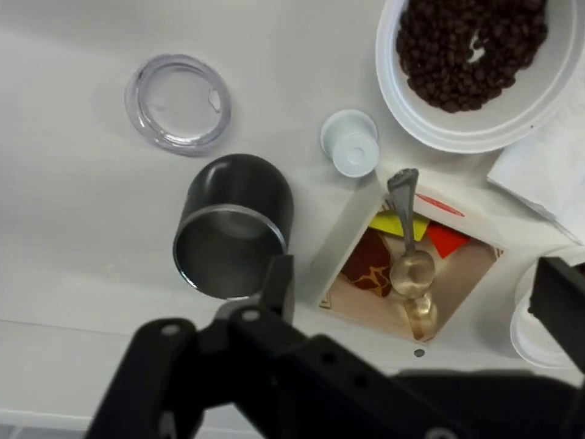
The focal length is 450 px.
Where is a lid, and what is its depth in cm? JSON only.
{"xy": [177, 96], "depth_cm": 36.6}
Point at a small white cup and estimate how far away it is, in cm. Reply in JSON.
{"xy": [350, 135], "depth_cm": 34.8}
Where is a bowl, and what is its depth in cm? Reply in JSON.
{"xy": [472, 132], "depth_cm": 35.5}
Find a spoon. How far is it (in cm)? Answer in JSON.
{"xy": [412, 272], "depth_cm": 45.2}
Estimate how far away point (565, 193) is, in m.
0.411
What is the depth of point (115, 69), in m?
0.352
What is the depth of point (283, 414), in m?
0.098
